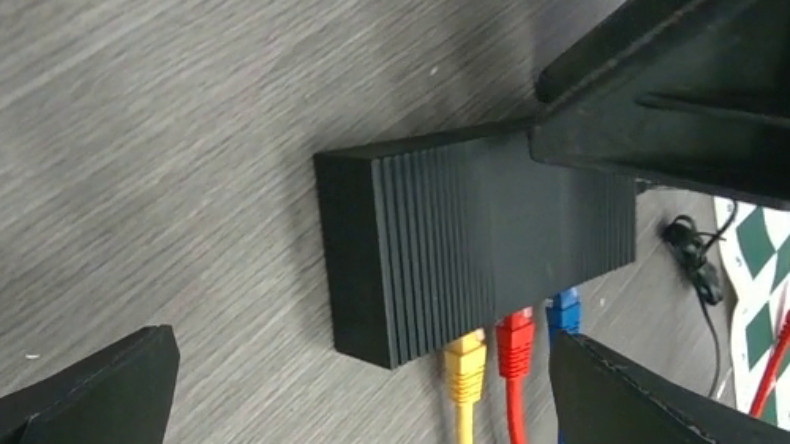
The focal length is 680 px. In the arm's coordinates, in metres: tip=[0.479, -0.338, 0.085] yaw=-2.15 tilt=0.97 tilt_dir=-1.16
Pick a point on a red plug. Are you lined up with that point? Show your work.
Red plug: pixel (514, 331)
Where the gripper would land if lowered vertically: (224, 297)
Error right in the picture ≈ 0.114 m
Error up in the picture ≈ -0.024 m
Picture right, in the arm's axes = (cos(yaw), sin(yaw)) = (cos(-2.15), sin(-2.15)) = (-0.547, -0.837)
Picture up, in the arm's axes = (-sin(yaw), cos(yaw)) = (0.837, -0.547)
Move = error right × picture right + error up × picture up = 0.114 × (-0.547, -0.837) + (-0.024) × (0.837, -0.547) = (-0.082, -0.082) m
New position = tip + move = (0.479, -0.338) + (-0.082, -0.082) = (0.397, -0.420) m
Distance to move = √((-0.082)² + (-0.082)²) = 0.116 m
Lined up (within 0.02 m)? 0.116 ≥ 0.02, so no
